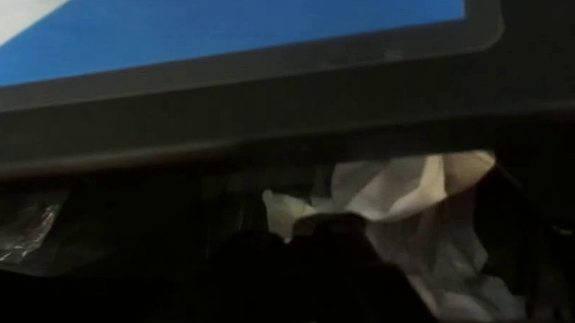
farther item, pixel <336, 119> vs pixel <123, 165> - pixel <123, 165>
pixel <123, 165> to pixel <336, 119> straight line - 5.3 centimeters
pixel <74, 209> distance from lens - 37.3 centimeters
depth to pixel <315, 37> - 11.3 centimeters
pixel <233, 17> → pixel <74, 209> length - 29.1 centimeters
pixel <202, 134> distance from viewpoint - 11.7 centimeters
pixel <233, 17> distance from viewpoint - 12.3 centimeters
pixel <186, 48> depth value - 12.5 centimeters
